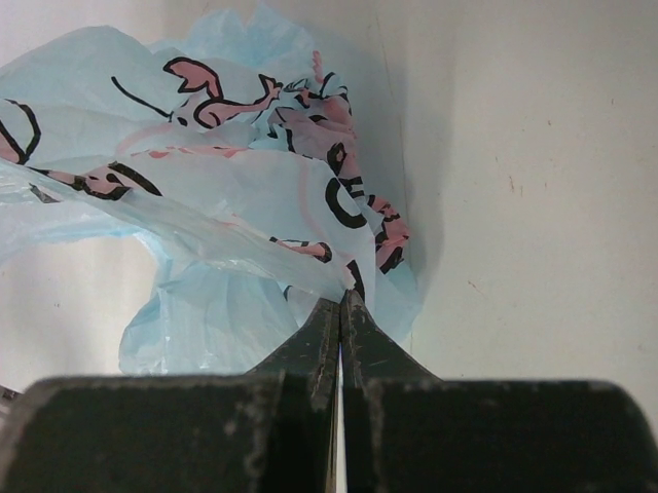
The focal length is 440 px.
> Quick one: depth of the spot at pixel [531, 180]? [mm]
I'd estimate 243 mm.
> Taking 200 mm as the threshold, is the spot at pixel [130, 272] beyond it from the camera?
yes
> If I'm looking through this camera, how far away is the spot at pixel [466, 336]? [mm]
The spot at pixel [466, 336] sits about 266 mm away.
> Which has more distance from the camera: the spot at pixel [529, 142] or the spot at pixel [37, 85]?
It's the spot at pixel [529, 142].
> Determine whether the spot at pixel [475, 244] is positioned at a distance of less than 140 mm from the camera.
no
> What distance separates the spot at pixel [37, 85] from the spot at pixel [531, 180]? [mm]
I'd say 241 mm.
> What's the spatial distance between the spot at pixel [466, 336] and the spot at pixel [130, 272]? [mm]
Roughly 357 mm.
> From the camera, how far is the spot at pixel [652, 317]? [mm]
I'd estimate 211 mm.
